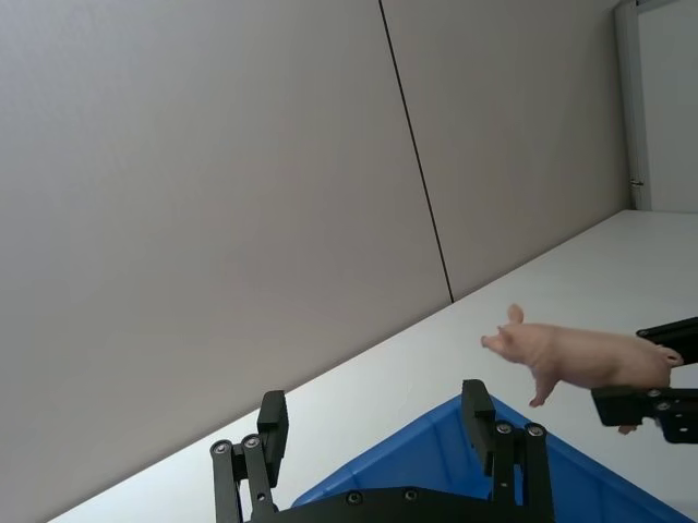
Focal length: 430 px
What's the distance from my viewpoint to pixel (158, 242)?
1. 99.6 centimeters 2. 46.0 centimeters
2. 46.0 centimeters
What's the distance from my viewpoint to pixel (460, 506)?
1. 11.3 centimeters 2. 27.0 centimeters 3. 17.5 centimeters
1. 11.3 centimeters
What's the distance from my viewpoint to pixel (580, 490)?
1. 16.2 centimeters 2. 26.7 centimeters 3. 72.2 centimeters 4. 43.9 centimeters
2. 26.7 centimeters
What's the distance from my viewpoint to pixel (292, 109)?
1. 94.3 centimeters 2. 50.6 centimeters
2. 50.6 centimeters
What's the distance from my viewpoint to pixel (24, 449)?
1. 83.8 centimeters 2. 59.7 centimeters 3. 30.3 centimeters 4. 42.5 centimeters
4. 42.5 centimeters
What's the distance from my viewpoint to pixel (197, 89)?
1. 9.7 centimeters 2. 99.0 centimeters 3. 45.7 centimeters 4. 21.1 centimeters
3. 45.7 centimeters
